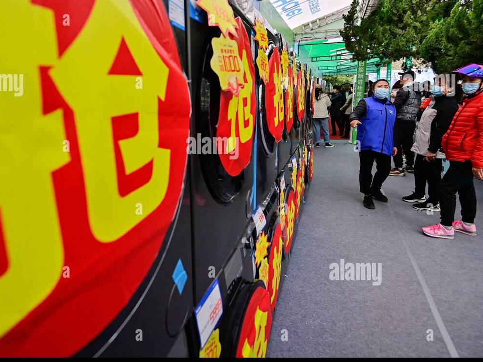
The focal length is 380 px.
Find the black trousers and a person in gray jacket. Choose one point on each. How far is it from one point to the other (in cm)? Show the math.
Black trousers: pixel (462, 189), depth: about 382.4 cm
Person in gray jacket: pixel (432, 143), depth: about 418.4 cm
Difference in the image plane: about 48.6 cm
Depth difference = 418.4 - 382.4 = 36.0 cm
Total distance = sqrt(difference in the image plane^2 + depth difference^2) = sqrt(48.6^2 + 36.0^2) = 60.5 cm
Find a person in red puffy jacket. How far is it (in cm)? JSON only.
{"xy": [466, 150], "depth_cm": 362.3}
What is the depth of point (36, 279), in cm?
86.1
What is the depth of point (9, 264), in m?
0.828
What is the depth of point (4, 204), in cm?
81.8
